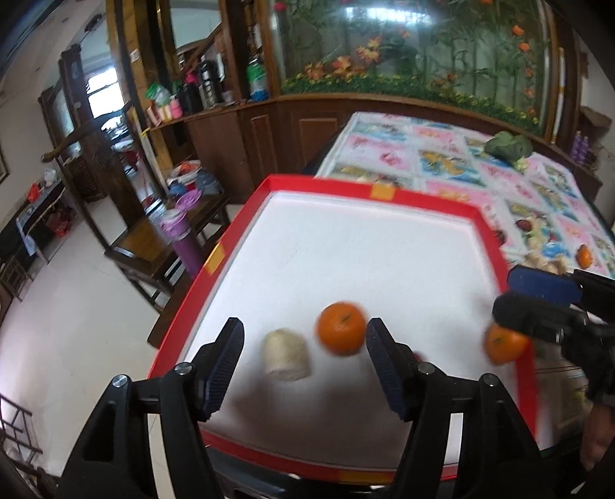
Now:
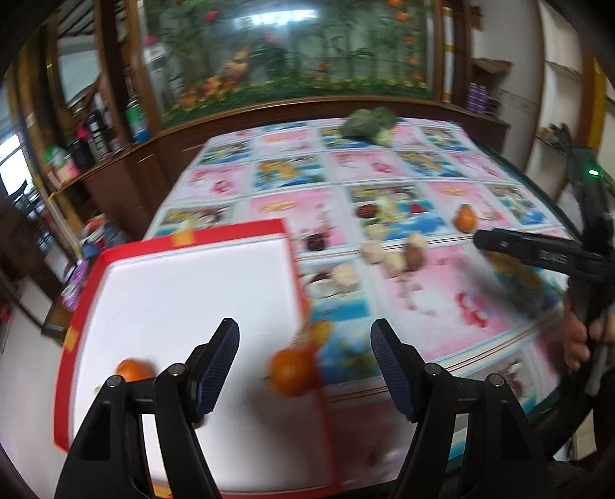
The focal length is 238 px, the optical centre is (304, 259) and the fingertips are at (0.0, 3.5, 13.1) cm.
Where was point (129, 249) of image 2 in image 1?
[304, 183]
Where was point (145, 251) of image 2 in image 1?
[327, 191]
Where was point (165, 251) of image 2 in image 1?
[354, 198]
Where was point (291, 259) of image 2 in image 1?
[492, 245]
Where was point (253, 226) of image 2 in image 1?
[452, 205]
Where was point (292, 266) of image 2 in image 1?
[493, 252]
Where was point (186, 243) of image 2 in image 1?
[381, 198]
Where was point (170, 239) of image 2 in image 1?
[366, 188]
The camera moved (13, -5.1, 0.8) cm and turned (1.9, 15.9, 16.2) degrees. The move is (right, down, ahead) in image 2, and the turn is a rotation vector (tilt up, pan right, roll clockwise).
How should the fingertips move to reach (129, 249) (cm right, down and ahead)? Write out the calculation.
In image 1: (304, 183)
Lens distortion: too large to triangulate
Depth by eye ~ 23.7 cm
Right of the camera ~ -21.9 cm
Down from the camera ~ -1.3 cm
Offset = (right, down, depth) - fingertips = (-21.9, -1.3, 23.7) - (0.0, 3.5, 13.1) = (-21.9, -4.8, 10.6) cm
Is that point where the fingertips would close? no
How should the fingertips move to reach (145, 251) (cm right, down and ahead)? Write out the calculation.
In image 1: (327, 191)
Lens distortion: too large to triangulate
Depth by eye ~ 24.3 cm
Right of the camera ~ -19.4 cm
Down from the camera ~ -1.0 cm
Offset = (right, down, depth) - fingertips = (-19.4, -1.0, 24.3) - (0.0, 3.5, 13.1) = (-19.4, -4.5, 11.2) cm
Is that point where the fingertips would close? no
